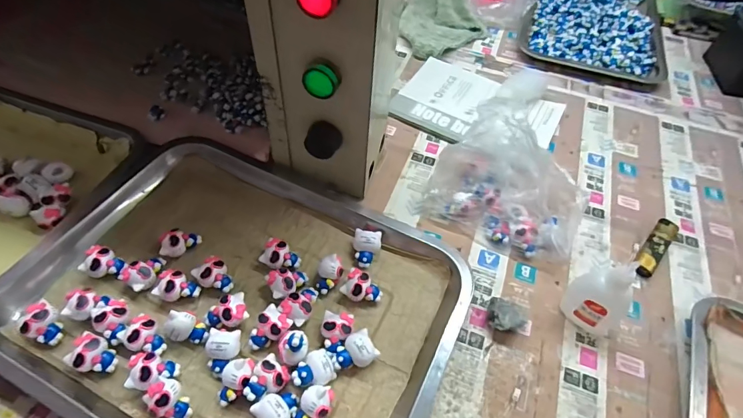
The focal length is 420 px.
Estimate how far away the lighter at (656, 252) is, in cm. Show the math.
Endpoints: (671, 221), (637, 274)
Actual size ≈ 6.5 cm
Apparent size = sqrt((671 - 637)^2 + (274 - 221)^2) = 63 px
Distance from the camera = focal length * actual size / apparent size = 420 * 6.5 / 63 = 43.3 cm
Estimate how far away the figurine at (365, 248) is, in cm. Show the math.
Endpoints: (367, 228), (366, 268)
Actual size ≈ 3.7 cm
Apparent size = sqrt((367 - 366)^2 + (268 - 228)^2) = 40 px
Distance from the camera = focal length * actual size / apparent size = 420 * 3.7 / 40 = 38.9 cm
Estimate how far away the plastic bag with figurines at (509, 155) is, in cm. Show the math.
Endpoints: (542, 74), (472, 230)
Actual size ≈ 17.1 cm
Apparent size = sqrt((542 - 472)^2 + (230 - 74)^2) = 171 px
Distance from the camera = focal length * actual size / apparent size = 420 * 17.1 / 171 = 42.0 cm
